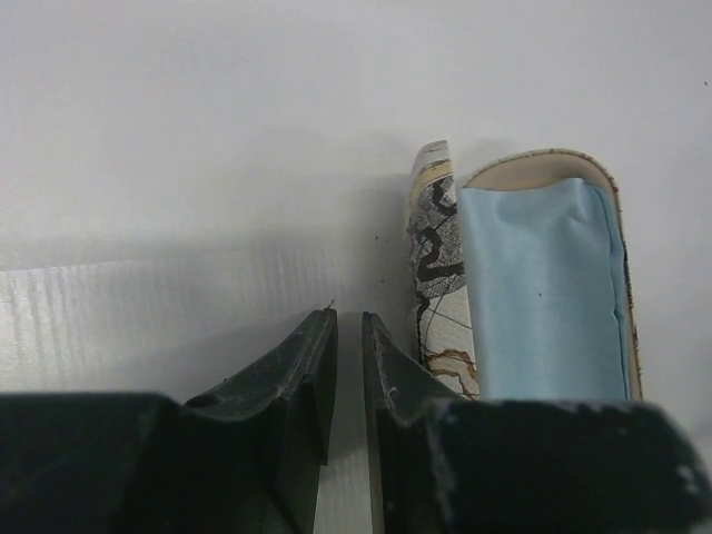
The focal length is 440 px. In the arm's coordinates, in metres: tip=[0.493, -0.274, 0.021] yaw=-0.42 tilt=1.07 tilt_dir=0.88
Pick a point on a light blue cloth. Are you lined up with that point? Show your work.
Light blue cloth: at (540, 289)
Spot straight below the gripper: (338, 318)
Error right in the image ≈ 0.072 m
Error up in the image ≈ 0.011 m
Image right, in the arm's axes = (cos(yaw), sin(yaw)) = (cos(-0.42), sin(-0.42)) = (0.913, -0.408)
Image up, in the arm's axes = (-sin(yaw), cos(yaw)) = (0.408, 0.913)
Move = error right · image right + error up · image up = 0.072 · (0.913, -0.408) + 0.011 · (0.408, 0.913) = (0.070, -0.019) m
New position = tip + move = (0.493, -0.274) + (0.070, -0.019) = (0.563, -0.293) m
Length of the move = √(0.070² + (-0.019)²) = 0.073 m
Lined up (within 0.02 m)? 0.073 ≥ 0.02, so no
